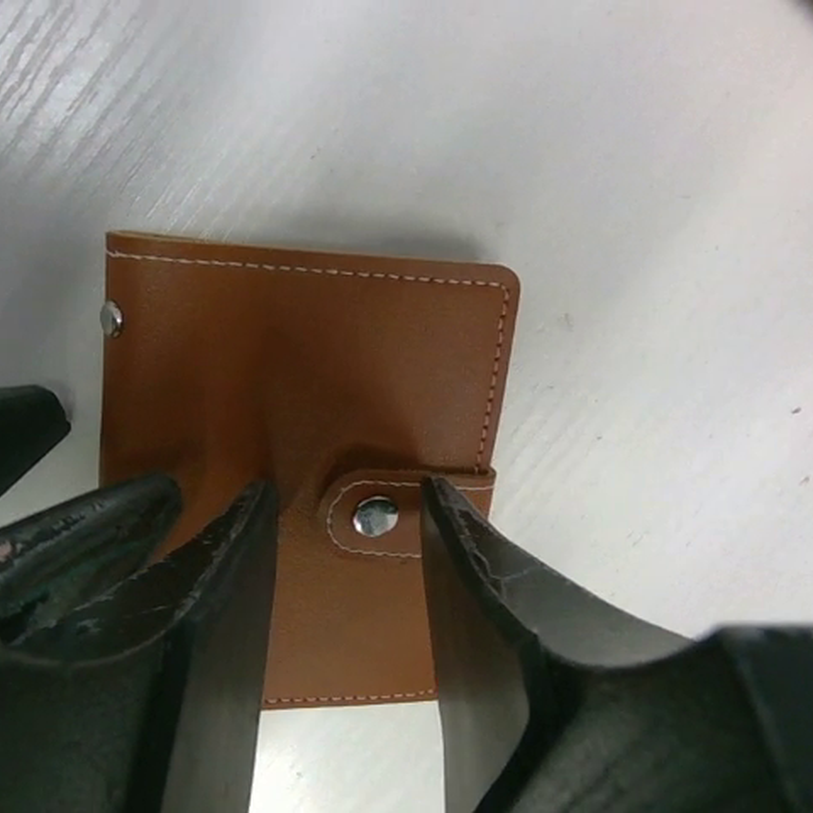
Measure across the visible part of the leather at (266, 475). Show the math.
Actual span: about 8.0 cm
Edge pixels: (100, 461), (488, 495)
Span in pixels = sqrt((488 - 100)^2 + (495 - 461)^2) = 389 px
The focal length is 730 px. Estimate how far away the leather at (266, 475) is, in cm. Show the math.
Distance from the camera = focal length * actual span / span in pixels = 730 * 8.0 / 389 = 15.0 cm
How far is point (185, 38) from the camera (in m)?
0.133
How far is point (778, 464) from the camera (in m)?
0.186
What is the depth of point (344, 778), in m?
0.193
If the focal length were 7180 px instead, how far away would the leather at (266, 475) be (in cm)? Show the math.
Distance from the camera = focal length * actual span / span in pixels = 7180 * 8.0 / 389 = 147.7 cm
